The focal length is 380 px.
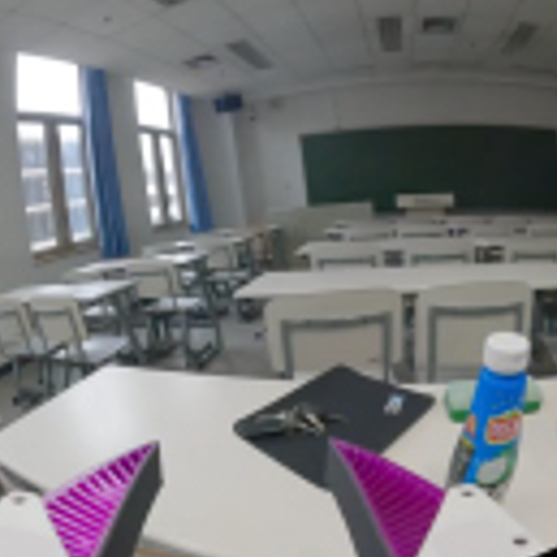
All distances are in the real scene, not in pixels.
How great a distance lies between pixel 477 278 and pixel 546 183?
220.96 inches

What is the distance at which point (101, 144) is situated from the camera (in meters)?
3.695

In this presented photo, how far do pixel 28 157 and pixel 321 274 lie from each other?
10.085 ft

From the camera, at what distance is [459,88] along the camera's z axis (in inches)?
201.40

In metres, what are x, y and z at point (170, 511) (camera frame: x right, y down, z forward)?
(-0.124, 0.278, 0.377)

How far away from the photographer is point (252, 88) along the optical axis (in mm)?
5567

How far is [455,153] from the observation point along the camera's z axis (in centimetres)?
543.2

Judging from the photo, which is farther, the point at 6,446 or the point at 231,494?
the point at 6,446

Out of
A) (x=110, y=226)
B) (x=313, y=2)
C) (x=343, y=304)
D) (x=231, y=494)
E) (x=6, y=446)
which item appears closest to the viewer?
(x=231, y=494)

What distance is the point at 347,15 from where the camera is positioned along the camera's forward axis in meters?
3.156

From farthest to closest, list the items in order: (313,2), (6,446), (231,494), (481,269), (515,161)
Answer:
1. (515,161)
2. (313,2)
3. (481,269)
4. (6,446)
5. (231,494)

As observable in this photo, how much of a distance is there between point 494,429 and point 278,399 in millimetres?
396

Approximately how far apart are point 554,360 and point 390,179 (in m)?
5.068

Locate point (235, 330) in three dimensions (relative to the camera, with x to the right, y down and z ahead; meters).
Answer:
(-0.386, 0.466, 3.386)

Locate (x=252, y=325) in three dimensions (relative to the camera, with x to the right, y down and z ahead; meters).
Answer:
(-0.232, 0.429, 3.423)

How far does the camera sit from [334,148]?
5.961 metres

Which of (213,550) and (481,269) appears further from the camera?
(481,269)

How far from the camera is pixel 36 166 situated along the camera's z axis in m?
3.024

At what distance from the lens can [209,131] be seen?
5964mm

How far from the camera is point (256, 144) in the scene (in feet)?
20.677

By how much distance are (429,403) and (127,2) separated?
133.50 inches

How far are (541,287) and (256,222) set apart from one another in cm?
579.6

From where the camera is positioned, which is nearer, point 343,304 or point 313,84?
point 343,304
